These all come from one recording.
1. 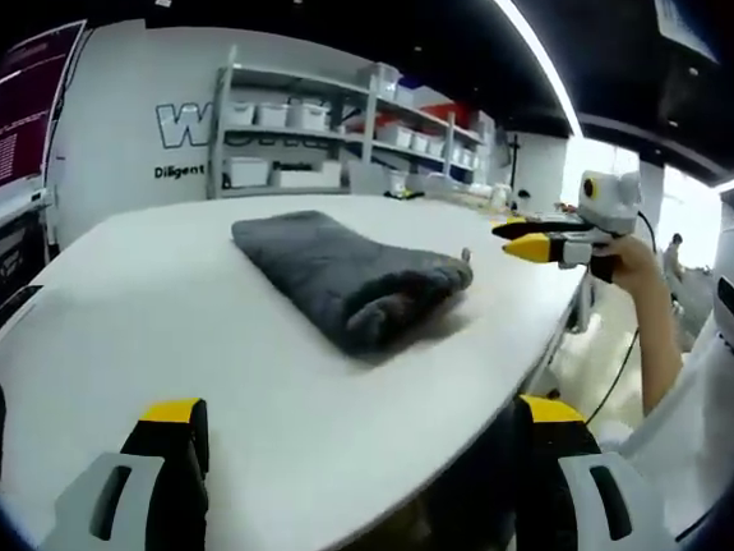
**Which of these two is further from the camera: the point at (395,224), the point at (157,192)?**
the point at (157,192)

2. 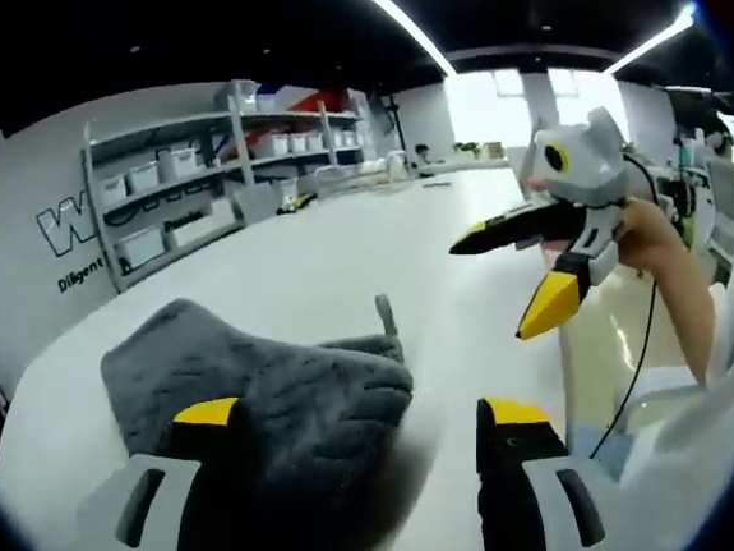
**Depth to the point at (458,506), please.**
approximately 0.084 metres

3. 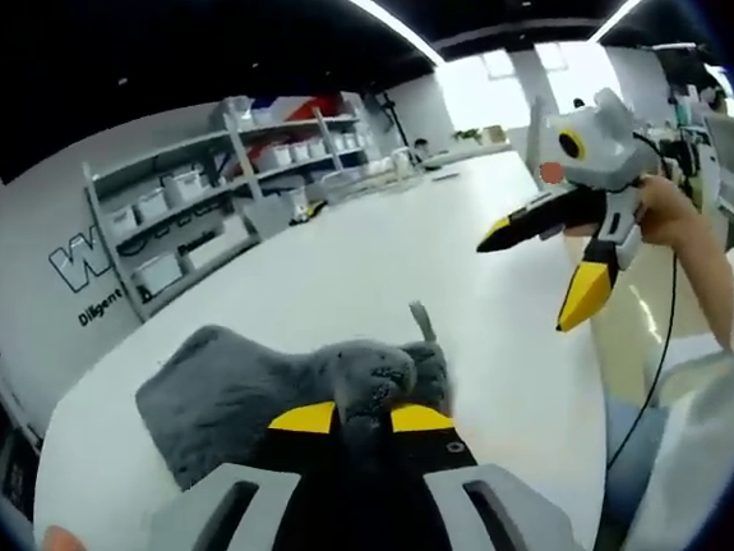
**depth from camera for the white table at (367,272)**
approximately 0.407 metres

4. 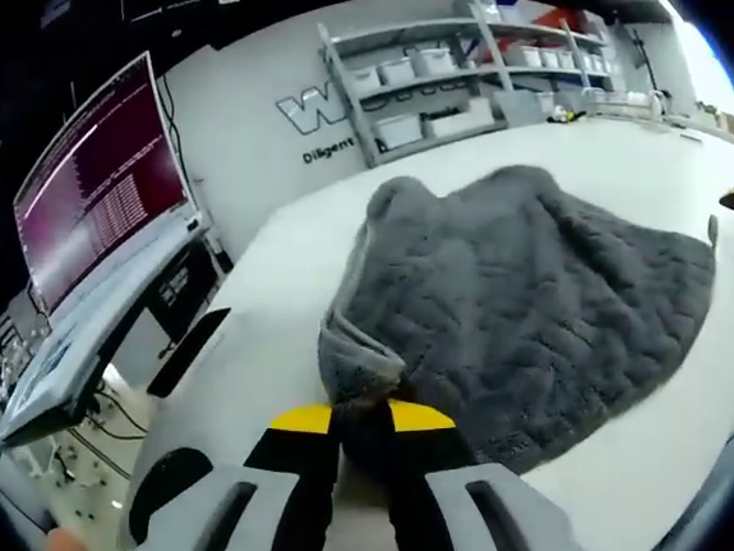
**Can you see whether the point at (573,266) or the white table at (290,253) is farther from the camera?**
the white table at (290,253)

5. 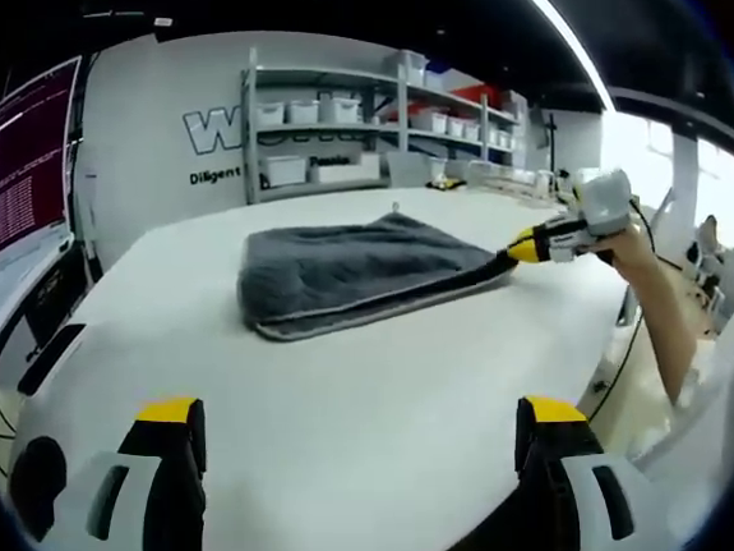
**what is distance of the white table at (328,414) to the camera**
approximately 0.162 metres

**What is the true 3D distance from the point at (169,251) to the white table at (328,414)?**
approximately 0.594 metres

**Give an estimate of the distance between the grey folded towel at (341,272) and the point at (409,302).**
approximately 0.092 metres

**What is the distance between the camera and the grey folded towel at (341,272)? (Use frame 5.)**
approximately 0.326 metres

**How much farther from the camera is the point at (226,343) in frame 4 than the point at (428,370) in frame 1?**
0.094 metres

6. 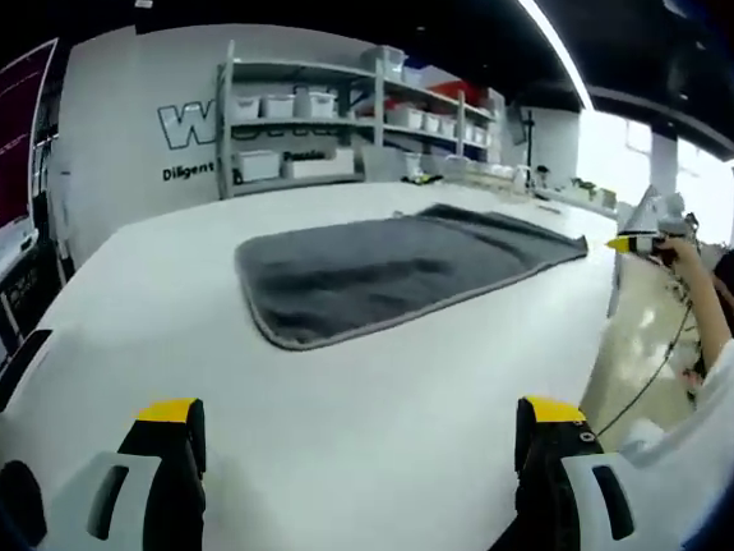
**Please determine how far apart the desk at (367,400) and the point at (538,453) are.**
approximately 0.117 metres

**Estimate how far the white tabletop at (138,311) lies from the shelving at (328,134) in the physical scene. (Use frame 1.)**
approximately 2.532 metres

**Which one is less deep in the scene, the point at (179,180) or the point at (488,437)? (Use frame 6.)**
the point at (488,437)

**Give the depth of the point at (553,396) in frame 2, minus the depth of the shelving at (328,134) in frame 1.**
-2.189 metres

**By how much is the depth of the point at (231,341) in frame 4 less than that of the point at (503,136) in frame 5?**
3.292 metres

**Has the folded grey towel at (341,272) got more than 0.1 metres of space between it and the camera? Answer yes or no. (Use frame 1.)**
yes

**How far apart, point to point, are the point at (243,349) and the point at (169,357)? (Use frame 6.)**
approximately 0.071 metres

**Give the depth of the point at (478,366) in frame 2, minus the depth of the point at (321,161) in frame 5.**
-2.618 metres

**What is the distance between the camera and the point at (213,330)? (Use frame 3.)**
approximately 0.294 metres

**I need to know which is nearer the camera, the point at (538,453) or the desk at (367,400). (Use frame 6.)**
the point at (538,453)

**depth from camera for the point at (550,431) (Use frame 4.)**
approximately 0.082 metres

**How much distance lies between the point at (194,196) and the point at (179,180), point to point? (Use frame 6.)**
approximately 0.230 metres

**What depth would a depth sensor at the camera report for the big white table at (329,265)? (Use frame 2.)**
approximately 0.422 metres

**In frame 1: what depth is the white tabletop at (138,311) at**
approximately 0.184 metres

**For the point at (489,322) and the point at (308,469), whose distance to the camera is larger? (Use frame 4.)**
the point at (489,322)

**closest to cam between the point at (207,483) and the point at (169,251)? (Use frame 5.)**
the point at (207,483)

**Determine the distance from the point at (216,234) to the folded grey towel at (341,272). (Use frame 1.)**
approximately 0.358 metres

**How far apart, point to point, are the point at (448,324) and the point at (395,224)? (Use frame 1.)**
approximately 0.473 metres

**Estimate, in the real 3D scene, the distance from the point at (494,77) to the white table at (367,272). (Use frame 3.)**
approximately 5.946 metres

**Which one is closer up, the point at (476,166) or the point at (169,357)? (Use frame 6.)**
the point at (169,357)

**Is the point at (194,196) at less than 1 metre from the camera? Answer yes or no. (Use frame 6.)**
no

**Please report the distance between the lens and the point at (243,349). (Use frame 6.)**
approximately 0.199 metres

